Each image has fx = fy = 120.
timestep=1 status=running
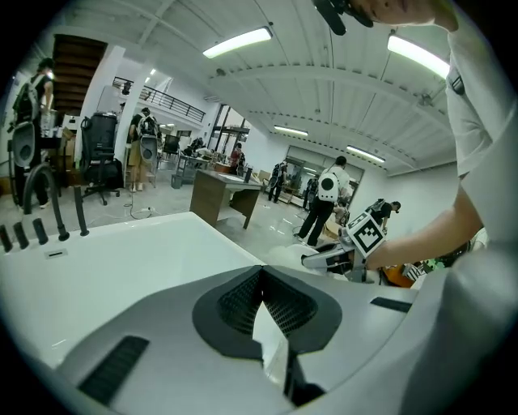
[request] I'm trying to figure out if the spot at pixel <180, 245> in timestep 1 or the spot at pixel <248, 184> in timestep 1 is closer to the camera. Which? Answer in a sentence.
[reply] The spot at pixel <180, 245> in timestep 1 is nearer the lens.
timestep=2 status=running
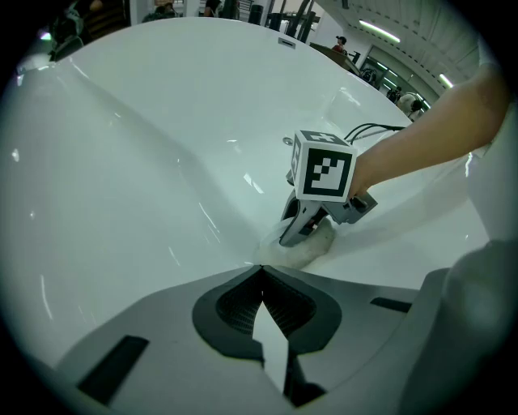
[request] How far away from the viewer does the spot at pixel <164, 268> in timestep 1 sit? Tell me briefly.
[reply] About 0.54 m.
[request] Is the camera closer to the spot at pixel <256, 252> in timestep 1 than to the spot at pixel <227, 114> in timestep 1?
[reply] Yes
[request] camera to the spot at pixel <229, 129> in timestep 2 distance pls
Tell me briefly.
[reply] Estimated at 0.44 m.
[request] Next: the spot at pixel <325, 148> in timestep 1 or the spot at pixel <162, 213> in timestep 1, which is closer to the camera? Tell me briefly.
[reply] Should be the spot at pixel <162, 213> in timestep 1.
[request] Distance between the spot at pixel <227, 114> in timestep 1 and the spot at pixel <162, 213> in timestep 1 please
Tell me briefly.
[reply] Approximately 5.57 m.
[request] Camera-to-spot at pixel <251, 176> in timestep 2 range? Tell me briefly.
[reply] It's 0.42 m away.
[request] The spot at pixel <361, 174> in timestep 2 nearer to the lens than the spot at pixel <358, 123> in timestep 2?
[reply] Yes
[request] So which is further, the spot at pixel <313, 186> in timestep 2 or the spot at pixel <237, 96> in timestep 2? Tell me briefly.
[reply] The spot at pixel <237, 96> in timestep 2 sits farther back.
